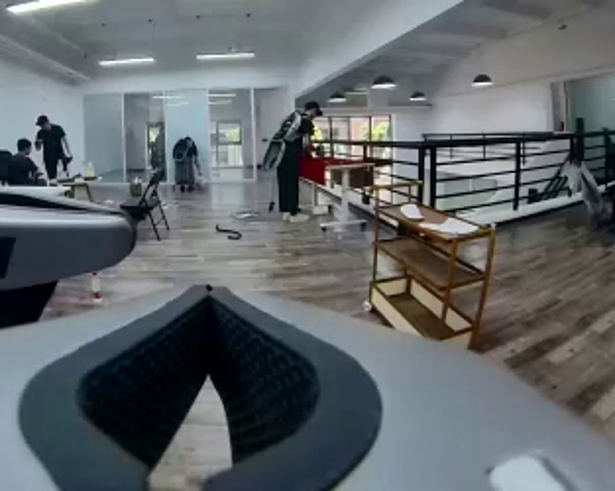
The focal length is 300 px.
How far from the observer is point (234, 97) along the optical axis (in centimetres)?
518.3

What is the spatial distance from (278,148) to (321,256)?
5.365 ft

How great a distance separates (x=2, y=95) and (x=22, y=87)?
0.59 meters

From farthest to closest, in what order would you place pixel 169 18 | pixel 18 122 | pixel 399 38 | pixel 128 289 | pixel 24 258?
pixel 169 18 > pixel 18 122 > pixel 399 38 > pixel 128 289 > pixel 24 258

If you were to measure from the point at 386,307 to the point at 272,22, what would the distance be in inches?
230.33

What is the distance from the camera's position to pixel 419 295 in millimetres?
2109

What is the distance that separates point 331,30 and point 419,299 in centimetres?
438.4

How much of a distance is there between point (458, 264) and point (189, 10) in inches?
224.84

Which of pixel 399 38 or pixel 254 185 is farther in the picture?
pixel 254 185

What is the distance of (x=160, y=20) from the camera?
13.671 ft

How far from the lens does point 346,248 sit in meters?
3.11

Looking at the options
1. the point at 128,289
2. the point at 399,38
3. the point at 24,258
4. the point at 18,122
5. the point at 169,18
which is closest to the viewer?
the point at 24,258

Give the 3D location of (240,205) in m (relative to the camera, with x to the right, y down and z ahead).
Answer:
(-1.036, -0.610, 4.648)

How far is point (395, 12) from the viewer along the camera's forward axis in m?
2.63

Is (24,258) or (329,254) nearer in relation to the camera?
(24,258)

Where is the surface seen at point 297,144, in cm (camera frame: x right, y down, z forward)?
(-8.7, -125.8, 366.8)

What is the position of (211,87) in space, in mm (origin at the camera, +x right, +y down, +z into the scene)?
(-1785, -3038, 4998)

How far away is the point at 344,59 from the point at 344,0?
35.72 inches

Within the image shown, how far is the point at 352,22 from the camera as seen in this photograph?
352.1cm

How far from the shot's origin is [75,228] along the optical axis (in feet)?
0.36

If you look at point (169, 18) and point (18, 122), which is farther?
point (169, 18)

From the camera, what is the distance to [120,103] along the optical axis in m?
4.58

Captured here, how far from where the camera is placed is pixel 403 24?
8.503ft
